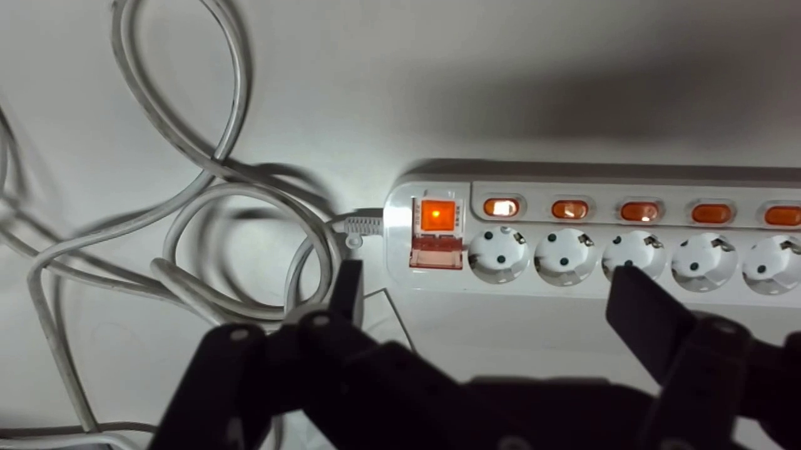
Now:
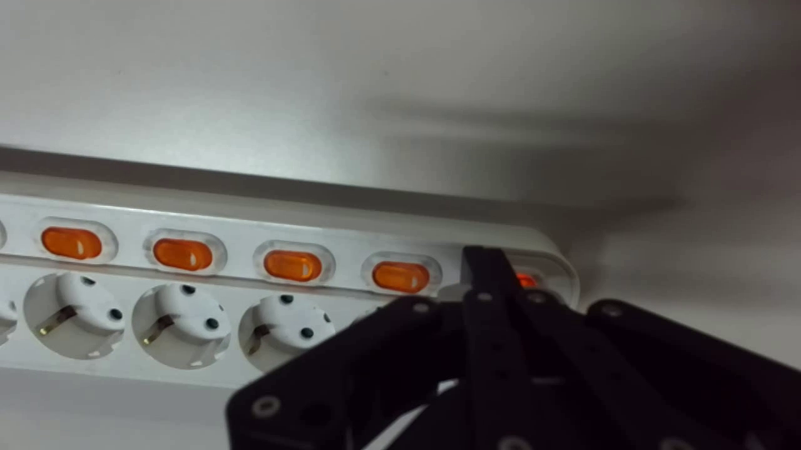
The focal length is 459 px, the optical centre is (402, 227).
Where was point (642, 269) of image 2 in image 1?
out of view
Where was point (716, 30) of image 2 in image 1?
out of view
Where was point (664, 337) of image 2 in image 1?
on the gripper
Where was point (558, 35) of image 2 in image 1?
out of view
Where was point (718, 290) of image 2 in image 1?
out of view
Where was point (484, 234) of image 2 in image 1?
out of view
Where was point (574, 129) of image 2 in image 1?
out of view
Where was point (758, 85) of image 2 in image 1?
out of view
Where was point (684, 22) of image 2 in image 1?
out of view
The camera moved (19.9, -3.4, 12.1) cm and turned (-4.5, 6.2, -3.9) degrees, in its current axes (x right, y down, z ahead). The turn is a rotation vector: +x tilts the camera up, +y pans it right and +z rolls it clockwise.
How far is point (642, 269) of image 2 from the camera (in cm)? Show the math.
Match in image 1: out of view, so can't triangulate
Depth by eye ≈ 21.8 cm
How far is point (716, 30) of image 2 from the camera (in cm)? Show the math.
Match in image 1: out of view, so can't triangulate
Depth by eye ≈ 18.2 cm
